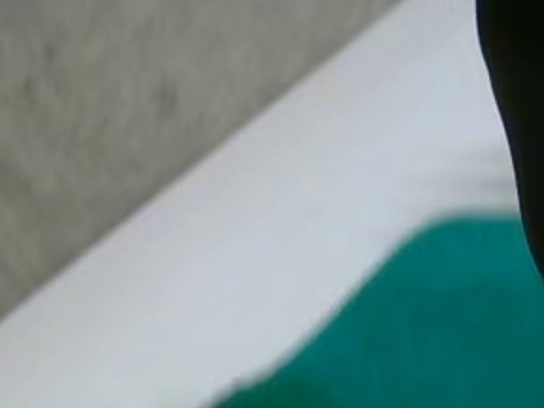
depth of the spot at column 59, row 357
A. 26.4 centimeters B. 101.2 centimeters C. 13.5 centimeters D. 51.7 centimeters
D

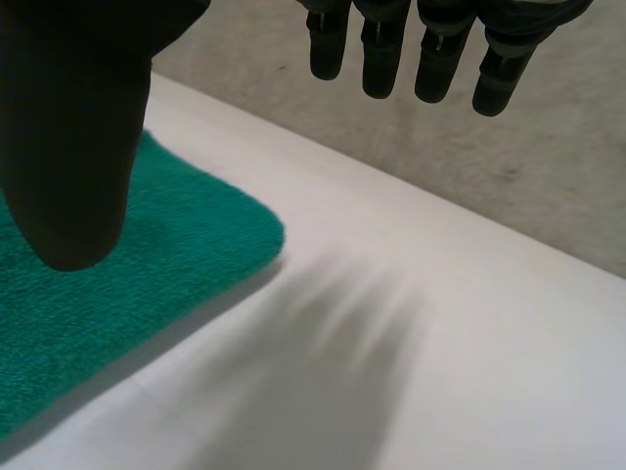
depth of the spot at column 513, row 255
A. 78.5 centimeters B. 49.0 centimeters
B

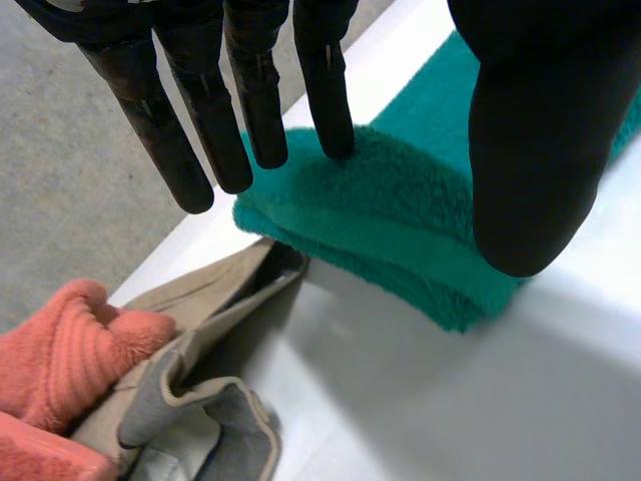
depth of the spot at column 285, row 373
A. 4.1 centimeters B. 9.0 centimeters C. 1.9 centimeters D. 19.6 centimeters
D

